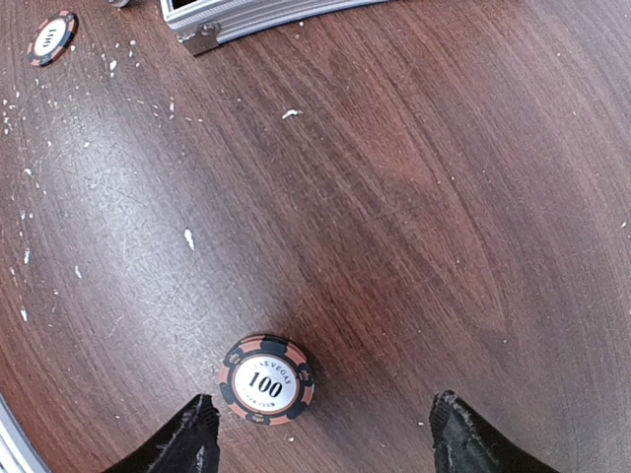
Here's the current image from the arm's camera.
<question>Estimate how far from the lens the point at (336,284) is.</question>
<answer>135 millimeters</answer>
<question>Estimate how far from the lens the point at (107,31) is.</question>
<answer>136 millimeters</answer>
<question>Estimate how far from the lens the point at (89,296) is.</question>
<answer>133 millimeters</answer>
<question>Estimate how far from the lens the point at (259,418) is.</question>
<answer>126 millimeters</answer>
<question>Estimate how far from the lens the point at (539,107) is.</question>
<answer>140 millimeters</answer>
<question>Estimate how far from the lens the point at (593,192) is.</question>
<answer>139 millimeters</answer>
